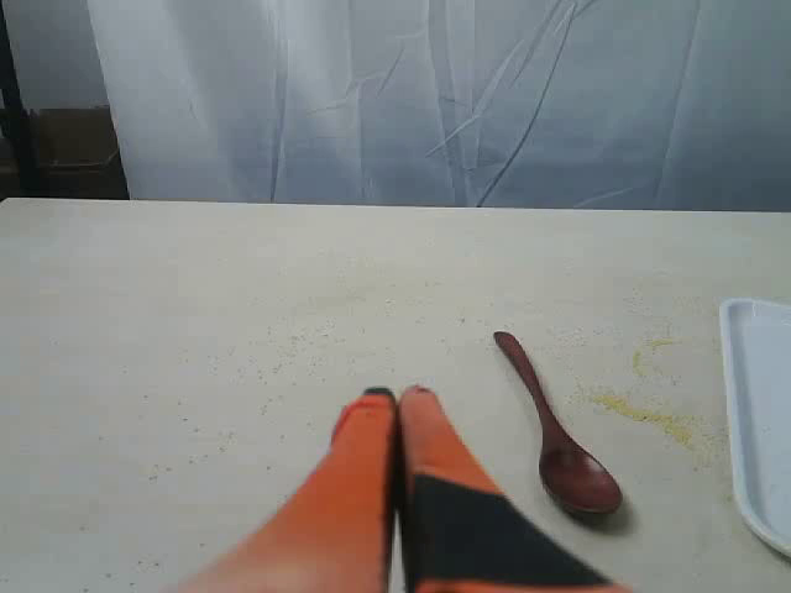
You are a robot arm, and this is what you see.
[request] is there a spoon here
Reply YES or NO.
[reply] YES
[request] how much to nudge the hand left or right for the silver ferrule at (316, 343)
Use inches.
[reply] I can't find the silver ferrule in this picture.
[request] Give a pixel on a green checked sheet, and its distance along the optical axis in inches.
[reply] I can't see the green checked sheet here.
